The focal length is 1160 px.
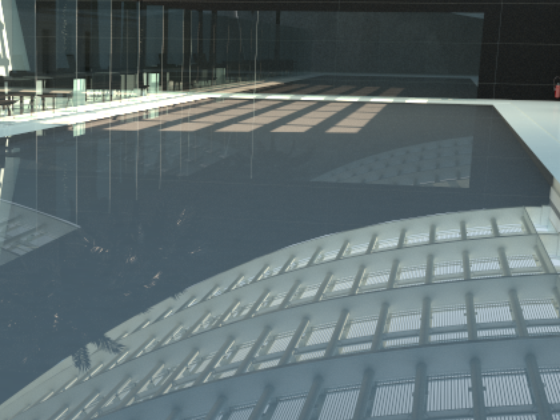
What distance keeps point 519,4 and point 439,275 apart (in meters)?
32.0

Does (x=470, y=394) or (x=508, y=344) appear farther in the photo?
(x=508, y=344)

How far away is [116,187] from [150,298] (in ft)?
19.4

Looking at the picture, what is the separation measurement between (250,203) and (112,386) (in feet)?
22.2

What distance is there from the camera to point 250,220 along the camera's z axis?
10.8 meters

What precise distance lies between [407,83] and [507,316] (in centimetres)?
3177

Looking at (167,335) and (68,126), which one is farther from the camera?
(68,126)

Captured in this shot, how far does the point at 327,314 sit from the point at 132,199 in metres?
5.38

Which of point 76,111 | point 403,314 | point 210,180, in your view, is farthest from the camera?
point 76,111

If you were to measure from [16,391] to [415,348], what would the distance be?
2.21 meters

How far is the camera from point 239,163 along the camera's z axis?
1618 centimetres

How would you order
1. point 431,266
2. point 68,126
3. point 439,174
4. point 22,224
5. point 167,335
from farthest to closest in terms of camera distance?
point 68,126 > point 439,174 > point 22,224 > point 431,266 > point 167,335

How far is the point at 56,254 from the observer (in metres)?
8.68

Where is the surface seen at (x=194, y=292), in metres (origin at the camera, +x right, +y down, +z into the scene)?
(-0.55, 0.53, 7.47)

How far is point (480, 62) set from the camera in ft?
129

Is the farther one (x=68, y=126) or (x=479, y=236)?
(x=68, y=126)

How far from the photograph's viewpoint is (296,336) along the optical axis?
6411mm

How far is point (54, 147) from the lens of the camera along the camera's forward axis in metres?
17.9

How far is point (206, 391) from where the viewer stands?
208 inches

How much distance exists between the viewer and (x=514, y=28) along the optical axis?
3914 cm

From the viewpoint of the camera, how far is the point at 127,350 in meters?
5.96

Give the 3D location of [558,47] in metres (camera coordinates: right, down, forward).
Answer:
(8.69, -5.02, 39.04)

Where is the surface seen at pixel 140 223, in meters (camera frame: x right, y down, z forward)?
(-1.24, 0.12, 10.38)
